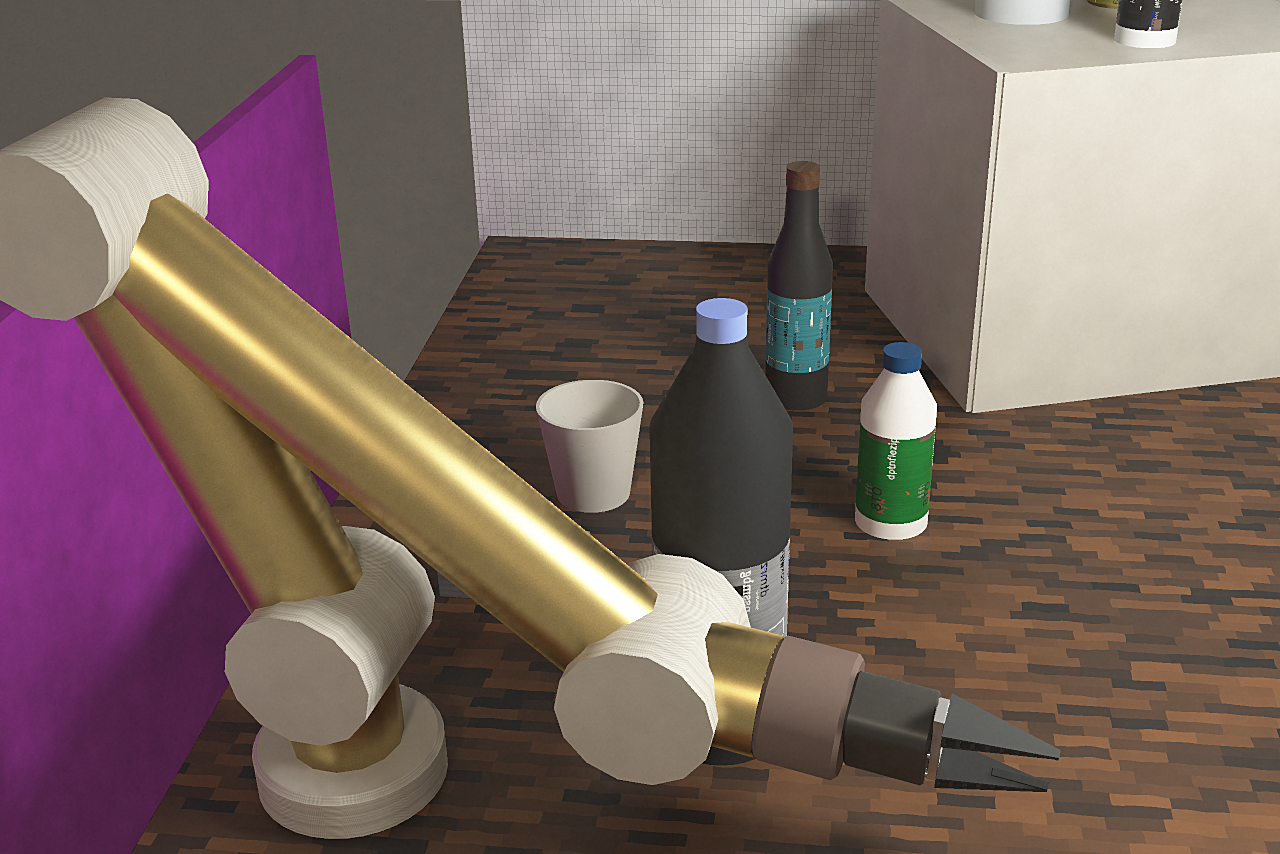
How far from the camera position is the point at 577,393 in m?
1.301

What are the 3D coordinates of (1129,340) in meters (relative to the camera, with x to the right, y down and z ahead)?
(0.459, -0.081, 1.413)

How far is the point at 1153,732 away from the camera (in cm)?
101.6

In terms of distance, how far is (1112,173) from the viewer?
132.6 centimetres

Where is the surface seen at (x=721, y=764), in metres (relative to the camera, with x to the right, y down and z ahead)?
(0.054, 0.223, 0.997)

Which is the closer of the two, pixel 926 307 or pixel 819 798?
pixel 819 798

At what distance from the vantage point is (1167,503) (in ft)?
4.166

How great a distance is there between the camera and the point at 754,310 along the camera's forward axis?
5.352ft

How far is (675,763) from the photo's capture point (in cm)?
86.6

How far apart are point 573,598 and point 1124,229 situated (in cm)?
74.1

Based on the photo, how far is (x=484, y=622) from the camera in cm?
114.3

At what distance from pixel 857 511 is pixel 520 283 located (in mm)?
608

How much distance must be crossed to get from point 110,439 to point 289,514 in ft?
1.639

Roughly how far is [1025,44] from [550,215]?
0.662m

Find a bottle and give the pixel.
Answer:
(896, 448)

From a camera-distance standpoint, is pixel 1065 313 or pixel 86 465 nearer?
pixel 86 465

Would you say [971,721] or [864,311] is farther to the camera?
[864,311]

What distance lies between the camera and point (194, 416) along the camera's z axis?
0.847 metres
